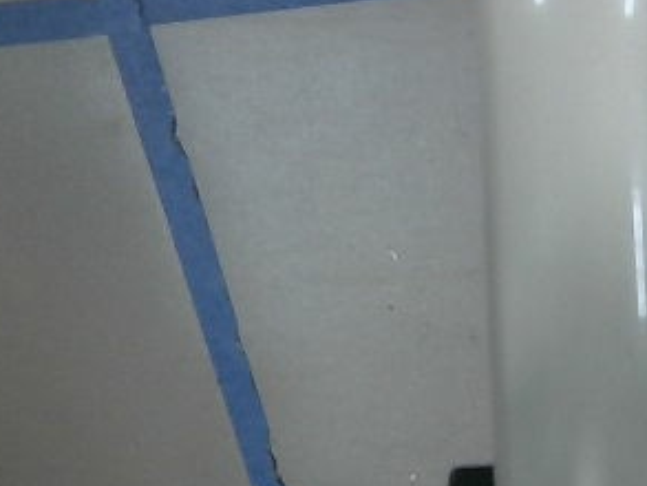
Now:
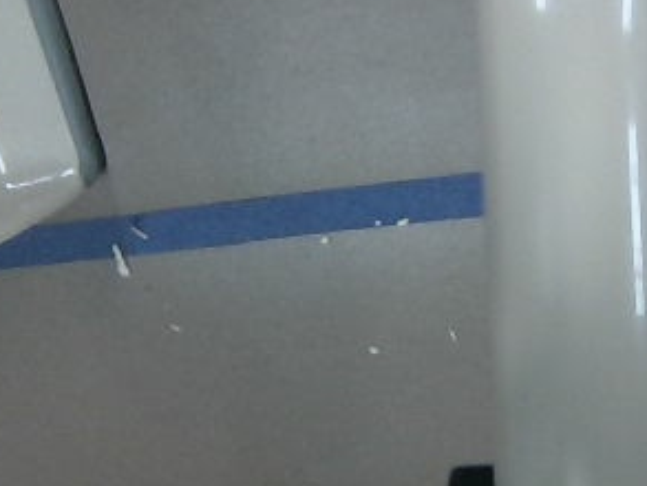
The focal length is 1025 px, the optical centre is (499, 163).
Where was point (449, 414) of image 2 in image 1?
out of view
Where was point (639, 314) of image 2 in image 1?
moved
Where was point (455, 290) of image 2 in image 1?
out of view
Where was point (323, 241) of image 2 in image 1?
out of view
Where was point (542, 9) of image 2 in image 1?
moved
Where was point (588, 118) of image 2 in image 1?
moved
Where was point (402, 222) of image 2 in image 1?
out of view
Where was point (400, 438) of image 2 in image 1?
out of view
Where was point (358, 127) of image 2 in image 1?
out of view
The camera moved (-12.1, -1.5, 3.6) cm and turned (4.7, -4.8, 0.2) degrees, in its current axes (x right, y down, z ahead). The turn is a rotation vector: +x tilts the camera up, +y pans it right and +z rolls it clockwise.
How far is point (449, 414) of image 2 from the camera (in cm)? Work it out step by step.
Match in image 1: out of view, so can't triangulate
Estimated depth: about 23.3 cm
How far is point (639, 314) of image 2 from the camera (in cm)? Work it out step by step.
Match in image 1: it moved, so can't triangulate
Estimated depth: about 11.3 cm
